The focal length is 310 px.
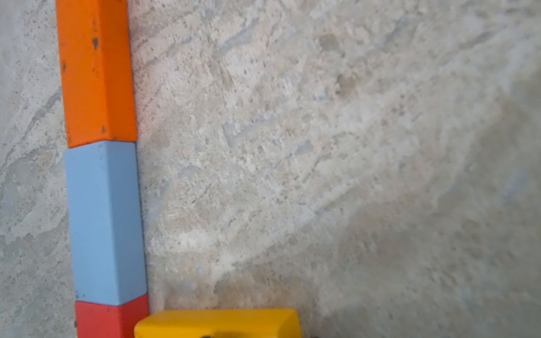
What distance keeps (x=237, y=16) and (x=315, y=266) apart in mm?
82

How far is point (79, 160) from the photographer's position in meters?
0.12

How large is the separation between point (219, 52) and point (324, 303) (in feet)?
0.28

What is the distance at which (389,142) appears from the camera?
0.09 metres

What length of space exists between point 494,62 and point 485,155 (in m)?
0.02

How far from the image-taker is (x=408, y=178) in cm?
8.5

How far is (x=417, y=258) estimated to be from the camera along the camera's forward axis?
0.08 metres

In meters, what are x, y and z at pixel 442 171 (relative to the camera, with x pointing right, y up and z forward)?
(0.044, -0.001, 0.081)

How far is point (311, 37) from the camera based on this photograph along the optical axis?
0.318 ft

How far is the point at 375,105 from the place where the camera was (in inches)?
3.48

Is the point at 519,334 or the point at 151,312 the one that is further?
the point at 151,312

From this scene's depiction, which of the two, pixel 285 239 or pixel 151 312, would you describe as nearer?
pixel 285 239

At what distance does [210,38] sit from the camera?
11.3cm

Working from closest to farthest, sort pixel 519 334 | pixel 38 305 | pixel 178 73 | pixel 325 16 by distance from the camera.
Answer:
1. pixel 519 334
2. pixel 325 16
3. pixel 178 73
4. pixel 38 305

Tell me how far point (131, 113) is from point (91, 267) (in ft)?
0.20

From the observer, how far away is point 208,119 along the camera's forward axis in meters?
0.11

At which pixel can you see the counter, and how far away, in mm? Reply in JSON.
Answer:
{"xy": [416, 140], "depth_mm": 84}

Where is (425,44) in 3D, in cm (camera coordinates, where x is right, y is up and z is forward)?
(4.0, 3.0, 8.3)
